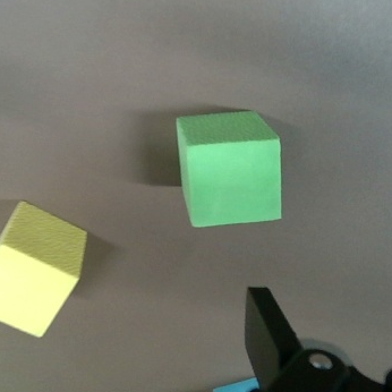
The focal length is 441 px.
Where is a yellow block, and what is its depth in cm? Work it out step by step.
Location: (32, 268)
Edge pixels: (6, 324), (58, 219)
Size in the image = √((58 - 6)² + (324 - 219)²) = 117 px
True size ≈ 8.5 cm
Distance = focal length · true size / size in the image = 441 · 8.5 / 117 = 32.0 cm
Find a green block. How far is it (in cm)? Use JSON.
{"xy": [229, 168], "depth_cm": 27.7}
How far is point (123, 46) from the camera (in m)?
0.306
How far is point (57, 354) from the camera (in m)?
0.411
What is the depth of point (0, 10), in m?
0.294
